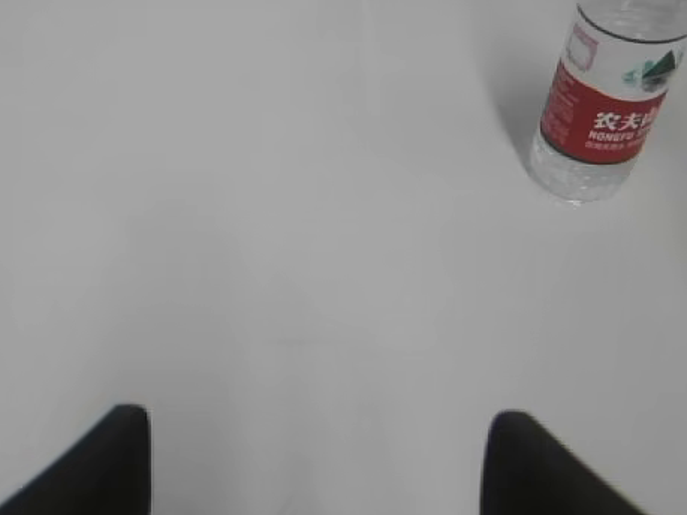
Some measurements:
- Say whether the bottle is less than 61 cm from the pincer tips. Return a boolean.
- True
